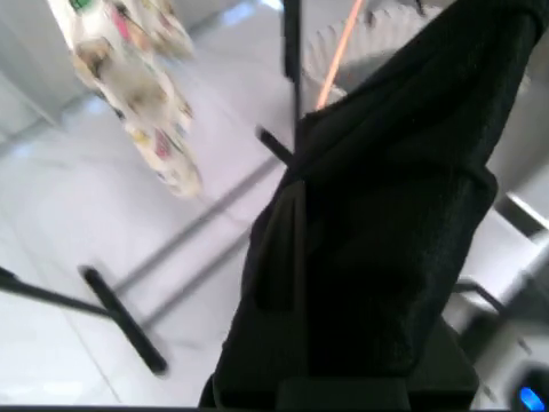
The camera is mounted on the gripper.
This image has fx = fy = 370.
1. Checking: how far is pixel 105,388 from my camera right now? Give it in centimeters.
100.9 cm
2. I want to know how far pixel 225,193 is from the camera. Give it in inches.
48.8 in
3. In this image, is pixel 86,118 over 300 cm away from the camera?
No
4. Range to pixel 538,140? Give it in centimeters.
125.4 cm
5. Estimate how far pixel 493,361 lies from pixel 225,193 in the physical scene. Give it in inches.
38.3 in
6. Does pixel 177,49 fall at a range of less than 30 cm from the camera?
No
